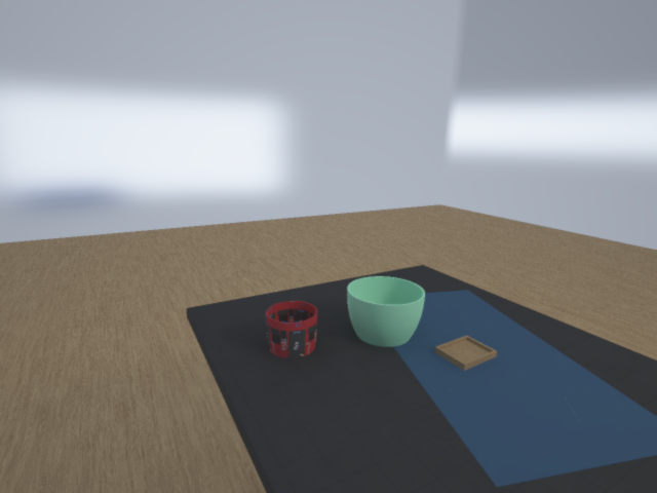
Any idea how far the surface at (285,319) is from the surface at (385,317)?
22 cm
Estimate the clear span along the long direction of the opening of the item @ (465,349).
9 cm
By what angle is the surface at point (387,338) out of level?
70 degrees
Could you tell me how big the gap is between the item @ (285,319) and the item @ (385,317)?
7 cm
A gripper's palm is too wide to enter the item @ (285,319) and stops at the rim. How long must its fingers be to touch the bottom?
7 cm
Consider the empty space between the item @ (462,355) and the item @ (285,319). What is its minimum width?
25 cm
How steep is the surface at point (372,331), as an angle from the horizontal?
74 degrees
